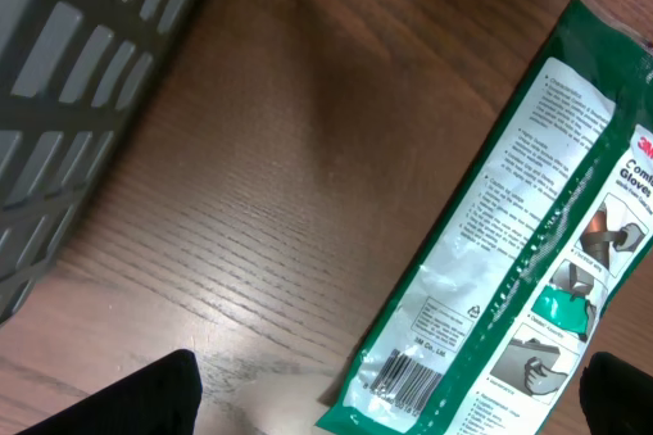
- Compute the x-y correction (gripper frame, no approach) needed to point the gripper at the grey plastic basket at pixel (69, 49).
- 8.7 centimetres left and 6.6 centimetres up
- How far must the jaws travel forward to reach the level of the grey plastic basket at pixel (69, 49)?
- about 5.2 centimetres
